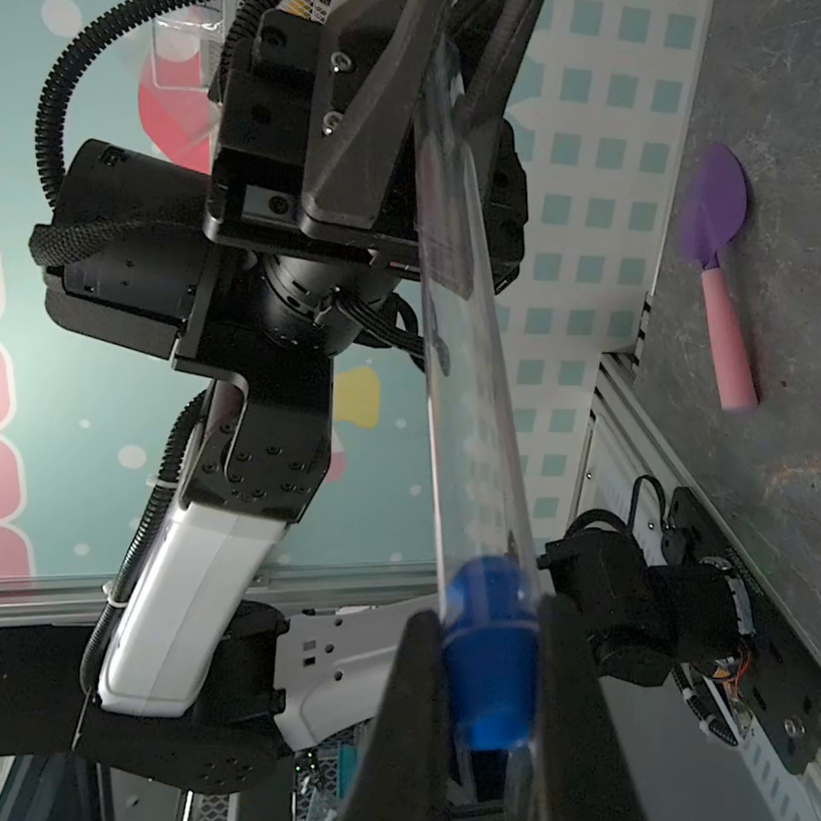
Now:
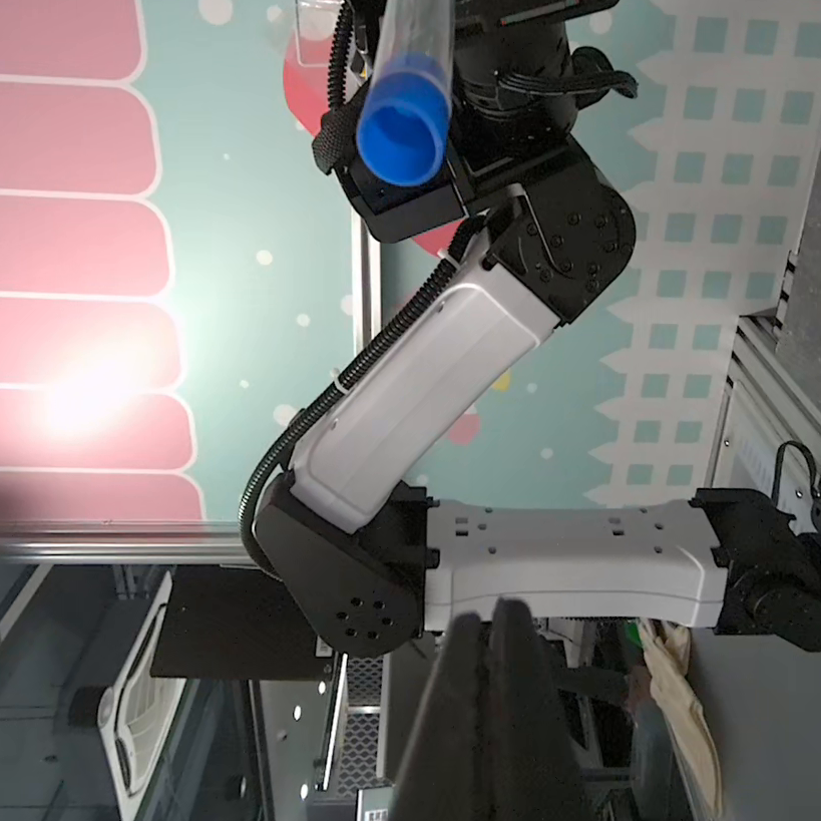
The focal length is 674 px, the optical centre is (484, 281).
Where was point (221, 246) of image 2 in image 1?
hidden
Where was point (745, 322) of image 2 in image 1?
[606, 358]
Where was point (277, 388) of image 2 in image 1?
[126, 427]
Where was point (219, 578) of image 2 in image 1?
[50, 642]
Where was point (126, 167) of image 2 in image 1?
out of view
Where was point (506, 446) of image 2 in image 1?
[374, 484]
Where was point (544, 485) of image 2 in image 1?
[413, 523]
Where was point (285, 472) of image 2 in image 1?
moved
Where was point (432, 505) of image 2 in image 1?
moved
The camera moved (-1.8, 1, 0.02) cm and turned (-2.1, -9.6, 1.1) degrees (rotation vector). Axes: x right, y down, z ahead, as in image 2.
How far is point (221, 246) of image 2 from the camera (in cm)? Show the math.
Same point in image 1: hidden, so can't triangulate
Depth by eye: about 70.2 cm
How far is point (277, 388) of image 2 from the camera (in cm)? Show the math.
Same point in image 1: (126, 427)
Lens distortion: small, but non-square pixels can throw off triangulation
Depth by eye: about 76.6 cm
